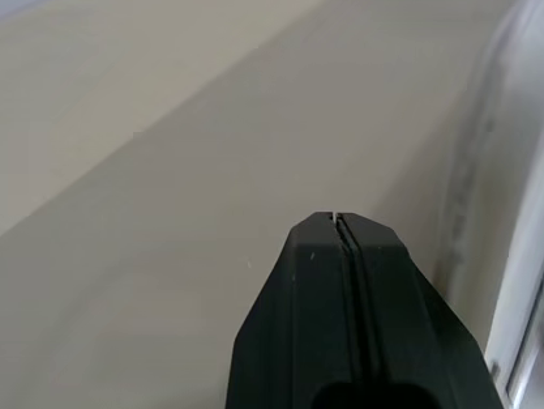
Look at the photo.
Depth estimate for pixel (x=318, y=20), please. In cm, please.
42.2 cm
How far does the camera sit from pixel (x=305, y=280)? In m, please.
0.070 m
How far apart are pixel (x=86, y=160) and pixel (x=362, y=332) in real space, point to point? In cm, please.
26.3 cm
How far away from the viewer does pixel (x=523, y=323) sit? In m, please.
0.146 m
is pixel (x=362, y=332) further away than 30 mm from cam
Yes
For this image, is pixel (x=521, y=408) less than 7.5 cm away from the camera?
No
